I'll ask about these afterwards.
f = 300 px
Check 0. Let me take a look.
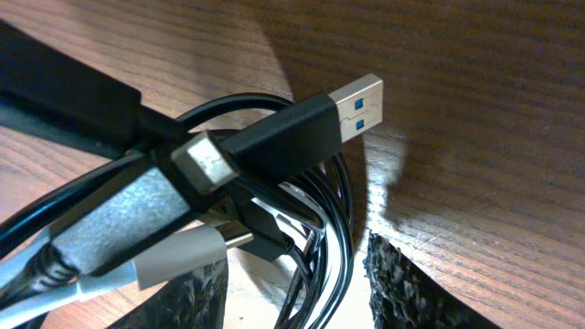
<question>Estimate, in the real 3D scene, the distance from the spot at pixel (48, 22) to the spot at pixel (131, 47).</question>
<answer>4.8 centimeters</answer>
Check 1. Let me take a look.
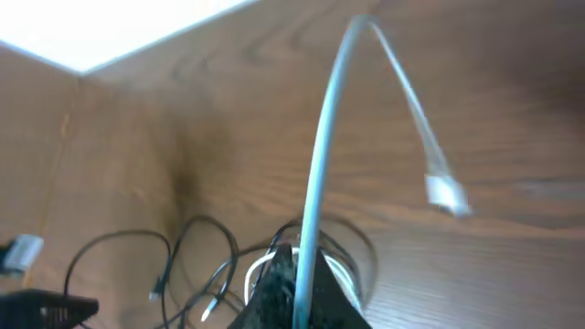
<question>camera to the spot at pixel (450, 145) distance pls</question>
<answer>28.3 centimeters</answer>
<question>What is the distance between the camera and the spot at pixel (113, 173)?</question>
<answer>64.5 centimeters</answer>
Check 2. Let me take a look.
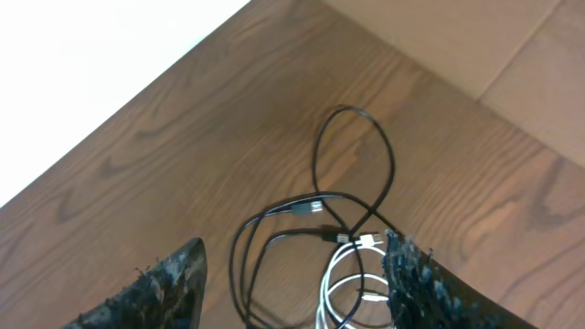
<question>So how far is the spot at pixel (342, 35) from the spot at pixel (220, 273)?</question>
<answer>41.7 centimeters</answer>
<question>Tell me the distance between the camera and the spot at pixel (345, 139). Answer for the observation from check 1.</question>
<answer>34.6 centimeters</answer>
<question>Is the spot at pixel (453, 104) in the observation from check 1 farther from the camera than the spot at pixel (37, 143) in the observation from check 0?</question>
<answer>yes</answer>
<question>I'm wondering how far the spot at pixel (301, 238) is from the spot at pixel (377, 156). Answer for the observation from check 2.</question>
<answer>15.5 centimeters</answer>
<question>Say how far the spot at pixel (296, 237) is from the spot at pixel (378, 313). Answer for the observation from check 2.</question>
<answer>13.2 centimeters</answer>
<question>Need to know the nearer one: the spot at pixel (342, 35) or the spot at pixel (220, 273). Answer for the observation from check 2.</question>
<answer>the spot at pixel (220, 273)</answer>
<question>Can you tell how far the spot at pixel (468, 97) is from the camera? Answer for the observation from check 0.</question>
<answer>8.3 centimeters</answer>
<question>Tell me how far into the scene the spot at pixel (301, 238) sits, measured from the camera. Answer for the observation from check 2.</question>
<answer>39.0 centimeters</answer>
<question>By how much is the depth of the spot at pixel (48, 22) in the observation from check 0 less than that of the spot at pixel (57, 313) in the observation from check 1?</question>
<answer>19.9 centimeters</answer>
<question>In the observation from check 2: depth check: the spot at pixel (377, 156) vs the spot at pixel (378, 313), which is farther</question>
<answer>the spot at pixel (377, 156)</answer>
